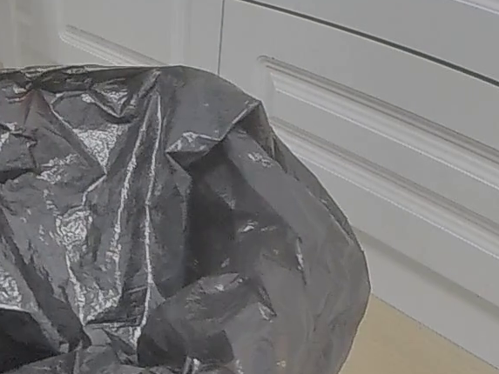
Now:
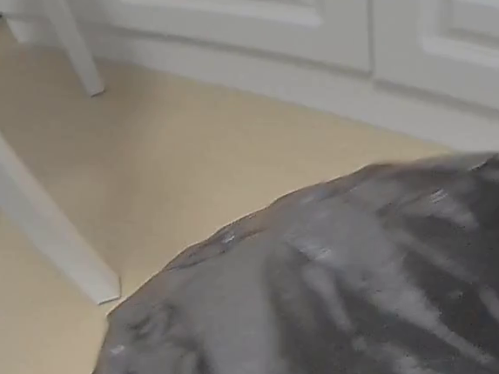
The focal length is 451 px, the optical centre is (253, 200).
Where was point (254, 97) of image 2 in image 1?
hidden
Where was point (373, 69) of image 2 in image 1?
hidden
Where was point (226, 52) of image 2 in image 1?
hidden
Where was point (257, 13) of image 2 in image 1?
hidden
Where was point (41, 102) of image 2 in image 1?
out of view
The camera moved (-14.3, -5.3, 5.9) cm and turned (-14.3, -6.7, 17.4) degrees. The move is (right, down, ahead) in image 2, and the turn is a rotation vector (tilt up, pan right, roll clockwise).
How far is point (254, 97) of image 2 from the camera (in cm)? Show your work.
In image 1: hidden, so can't triangulate
Depth by eye ~ 58.4 cm
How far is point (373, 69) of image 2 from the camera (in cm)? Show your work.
In image 1: hidden, so can't triangulate
Depth by eye ~ 44.1 cm
